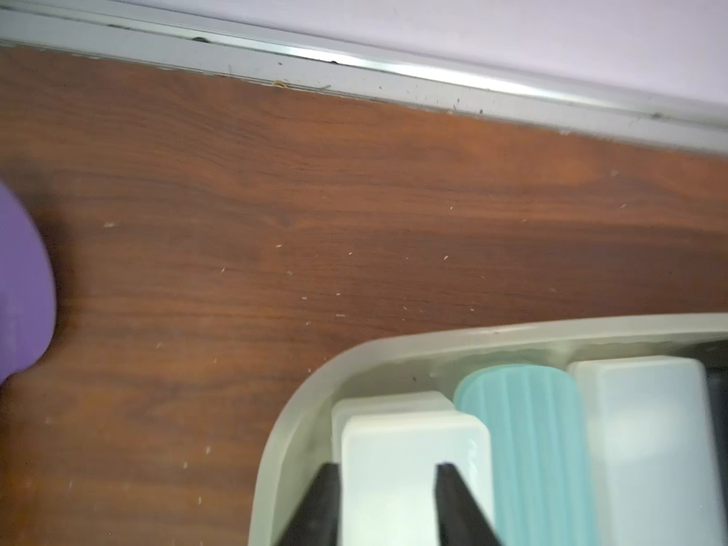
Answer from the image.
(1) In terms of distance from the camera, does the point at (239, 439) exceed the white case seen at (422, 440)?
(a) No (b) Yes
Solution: b
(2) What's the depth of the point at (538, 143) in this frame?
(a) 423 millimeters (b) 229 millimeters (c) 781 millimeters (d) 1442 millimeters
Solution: b
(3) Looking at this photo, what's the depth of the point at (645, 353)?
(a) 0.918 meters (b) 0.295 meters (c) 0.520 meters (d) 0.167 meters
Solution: d
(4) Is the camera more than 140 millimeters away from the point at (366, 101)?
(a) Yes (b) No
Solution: a
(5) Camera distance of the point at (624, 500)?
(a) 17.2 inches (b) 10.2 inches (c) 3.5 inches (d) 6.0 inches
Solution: d
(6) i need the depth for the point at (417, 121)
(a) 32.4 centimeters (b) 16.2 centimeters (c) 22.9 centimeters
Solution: c
